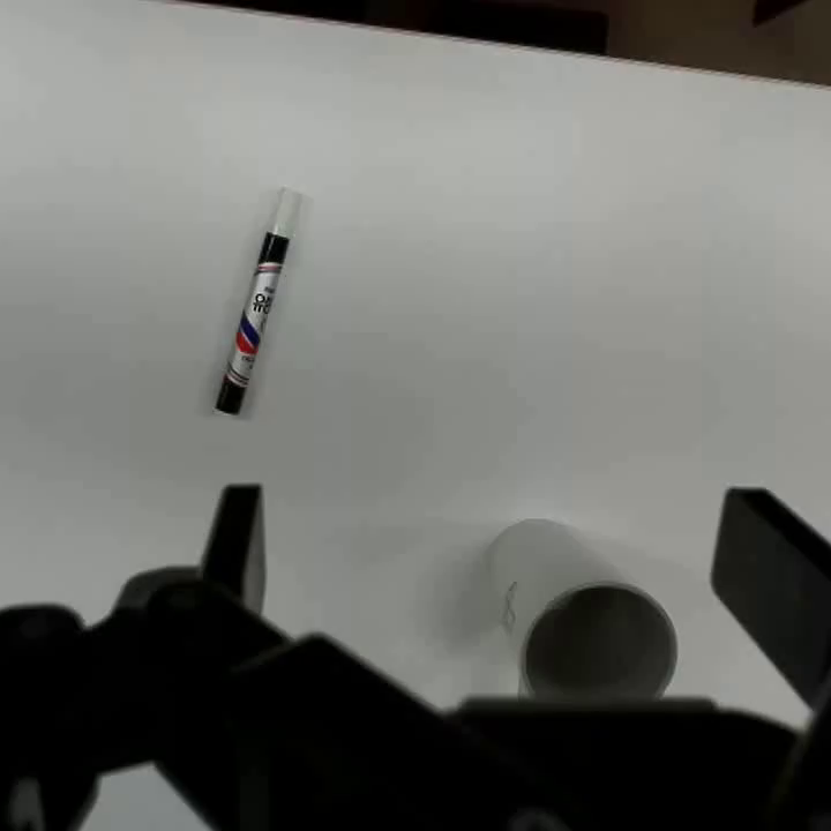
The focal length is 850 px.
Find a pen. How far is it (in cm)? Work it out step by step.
Location: (278, 238)
Edge pixels: (228, 412), (290, 191)
Span in the image = √((290 - 228)² + (412 - 191)²) = 230 px
True span ≈ 14.1 cm
Depth = focal length × true span / span in the image = 850 × 14.1 / 230 = 52.1 cm
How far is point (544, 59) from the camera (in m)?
0.506
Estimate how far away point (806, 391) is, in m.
0.553
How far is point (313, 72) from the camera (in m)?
0.505
